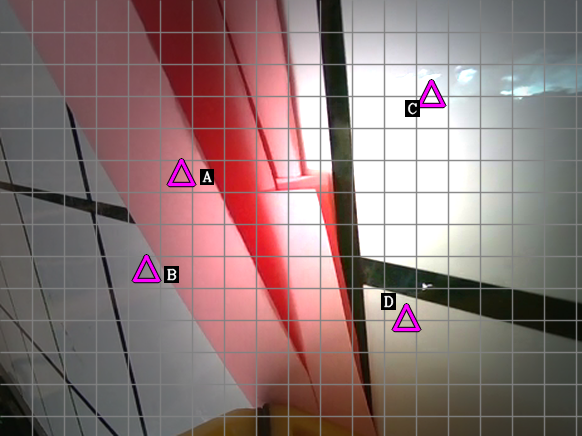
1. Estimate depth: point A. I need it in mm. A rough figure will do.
Roughly 81 millimeters from the viewpoint.
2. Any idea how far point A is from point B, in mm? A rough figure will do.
Just about 52 millimeters.
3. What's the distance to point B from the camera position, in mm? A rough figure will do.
Its depth is about 125 millimeters.
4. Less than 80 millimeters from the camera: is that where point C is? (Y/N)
Y
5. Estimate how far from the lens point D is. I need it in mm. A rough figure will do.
I'd estimate 64 millimeters.
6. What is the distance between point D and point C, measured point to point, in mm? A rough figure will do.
approx 28 millimeters
